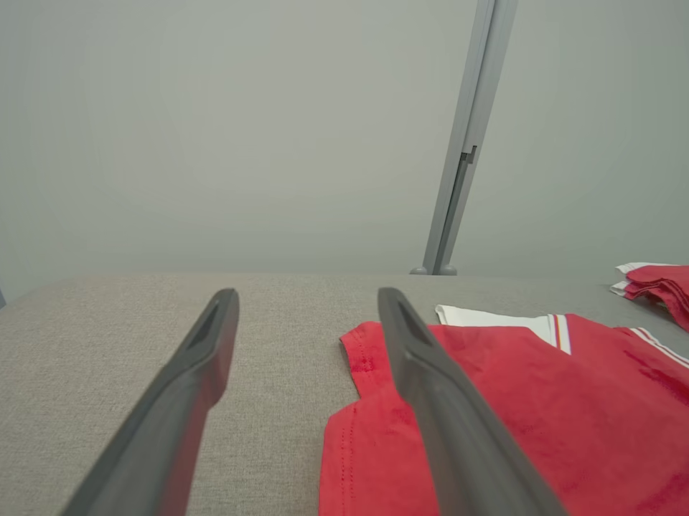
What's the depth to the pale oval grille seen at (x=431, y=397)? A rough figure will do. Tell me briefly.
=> I don't see a pale oval grille.
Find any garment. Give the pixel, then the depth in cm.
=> (x=575, y=408), 24 centimetres
